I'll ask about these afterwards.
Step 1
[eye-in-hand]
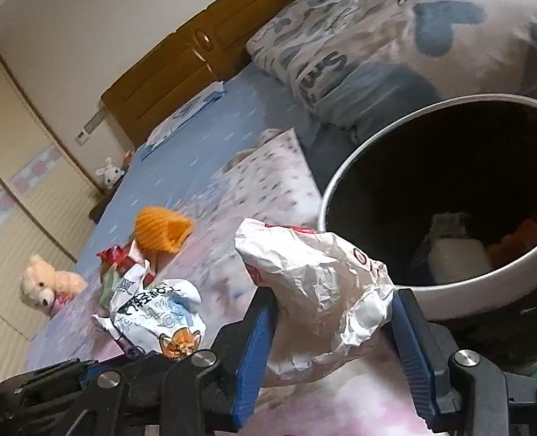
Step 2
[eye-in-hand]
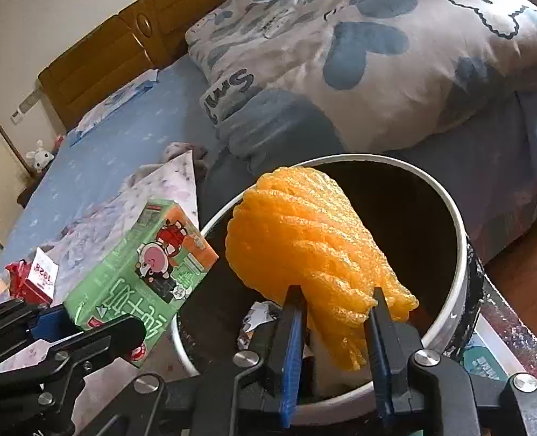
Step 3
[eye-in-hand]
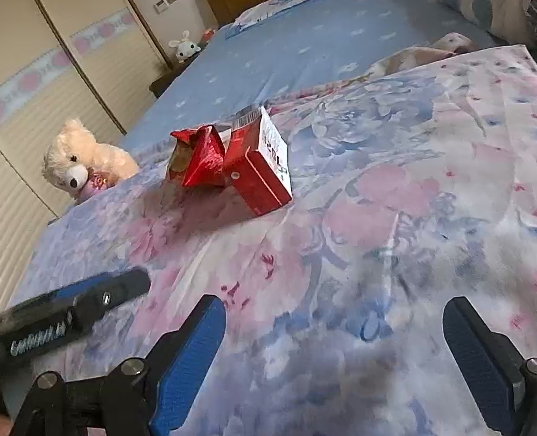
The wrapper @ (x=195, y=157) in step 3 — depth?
31.0cm
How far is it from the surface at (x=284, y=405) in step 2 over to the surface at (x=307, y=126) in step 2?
33.5cm
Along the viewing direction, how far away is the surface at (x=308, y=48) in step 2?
42.4cm
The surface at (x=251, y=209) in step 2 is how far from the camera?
12.8cm
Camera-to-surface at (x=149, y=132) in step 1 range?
237.7cm
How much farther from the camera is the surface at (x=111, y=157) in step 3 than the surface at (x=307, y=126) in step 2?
20.7cm
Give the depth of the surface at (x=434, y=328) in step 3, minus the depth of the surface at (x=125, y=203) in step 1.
-127.9cm
